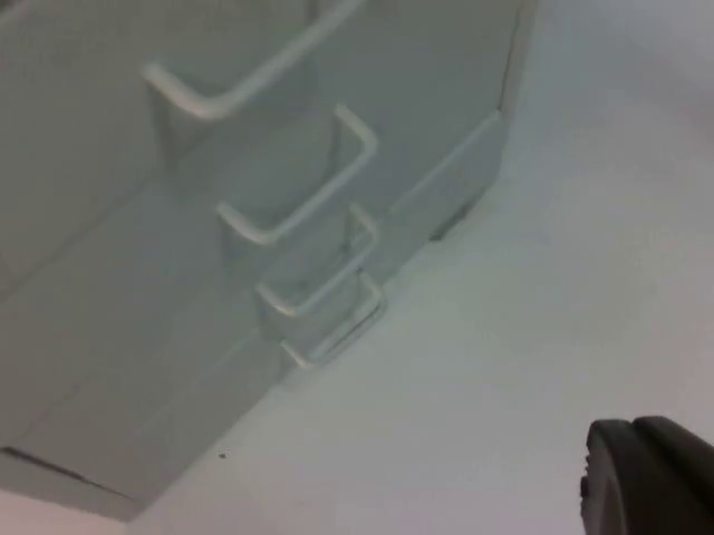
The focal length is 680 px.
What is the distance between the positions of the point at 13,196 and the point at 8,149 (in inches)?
0.65

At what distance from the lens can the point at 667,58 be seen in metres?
0.54

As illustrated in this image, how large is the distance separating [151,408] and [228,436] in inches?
4.11

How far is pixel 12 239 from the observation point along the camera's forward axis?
20.4 cm

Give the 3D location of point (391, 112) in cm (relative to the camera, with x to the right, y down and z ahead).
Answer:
(1.4, -7.8, 32.0)

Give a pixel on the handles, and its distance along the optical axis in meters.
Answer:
(301,214), 0.270 meters

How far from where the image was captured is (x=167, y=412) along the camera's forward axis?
365 mm

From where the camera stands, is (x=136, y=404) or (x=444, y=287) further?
(x=444, y=287)

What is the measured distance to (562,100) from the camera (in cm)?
52.9

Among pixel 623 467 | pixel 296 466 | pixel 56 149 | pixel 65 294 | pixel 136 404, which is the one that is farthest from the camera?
pixel 296 466

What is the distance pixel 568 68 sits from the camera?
0.54m

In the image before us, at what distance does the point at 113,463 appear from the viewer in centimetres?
36.0

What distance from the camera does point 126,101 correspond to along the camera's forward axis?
20.0 centimetres

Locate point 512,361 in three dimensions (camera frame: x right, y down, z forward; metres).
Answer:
(0.100, 0.054, 0.452)

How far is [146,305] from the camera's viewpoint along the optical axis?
0.28 m

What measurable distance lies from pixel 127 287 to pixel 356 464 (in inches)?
8.72

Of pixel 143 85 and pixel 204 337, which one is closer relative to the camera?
pixel 143 85

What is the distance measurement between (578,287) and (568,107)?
14.9 cm
